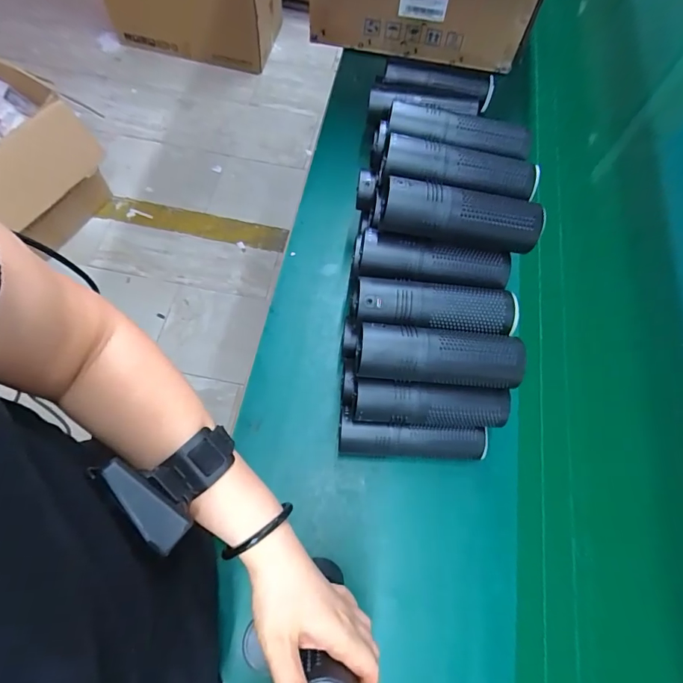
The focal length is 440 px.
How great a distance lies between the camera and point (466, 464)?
52.0 cm

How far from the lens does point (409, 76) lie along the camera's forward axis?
26.84 inches

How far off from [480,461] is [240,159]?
1.530 m

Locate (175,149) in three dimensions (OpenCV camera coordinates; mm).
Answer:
(-641, -742, 1683)

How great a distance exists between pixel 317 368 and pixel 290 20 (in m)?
2.192

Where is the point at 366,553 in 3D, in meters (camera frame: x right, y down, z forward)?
(0.027, 0.233, 0.479)

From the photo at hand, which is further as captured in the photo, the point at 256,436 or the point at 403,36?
the point at 403,36

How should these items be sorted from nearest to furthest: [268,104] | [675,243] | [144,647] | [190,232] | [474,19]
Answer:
[144,647] → [474,19] → [675,243] → [190,232] → [268,104]

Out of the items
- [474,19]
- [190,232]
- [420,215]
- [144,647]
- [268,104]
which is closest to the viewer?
[144,647]

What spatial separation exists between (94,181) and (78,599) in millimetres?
1556

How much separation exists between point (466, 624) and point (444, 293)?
0.343m

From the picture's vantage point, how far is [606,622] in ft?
2.838

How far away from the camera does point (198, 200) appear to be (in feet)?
5.311

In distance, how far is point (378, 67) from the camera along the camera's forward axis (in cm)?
79.3

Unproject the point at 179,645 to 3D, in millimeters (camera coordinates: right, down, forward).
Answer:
(-111, 208, 299)

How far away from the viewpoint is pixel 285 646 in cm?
29.3

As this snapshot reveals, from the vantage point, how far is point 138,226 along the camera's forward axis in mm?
1512

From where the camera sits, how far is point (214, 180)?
1.649m

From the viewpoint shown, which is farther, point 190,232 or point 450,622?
point 190,232

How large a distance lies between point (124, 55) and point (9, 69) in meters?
0.682

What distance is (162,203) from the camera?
63.98 inches

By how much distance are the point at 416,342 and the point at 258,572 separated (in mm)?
242
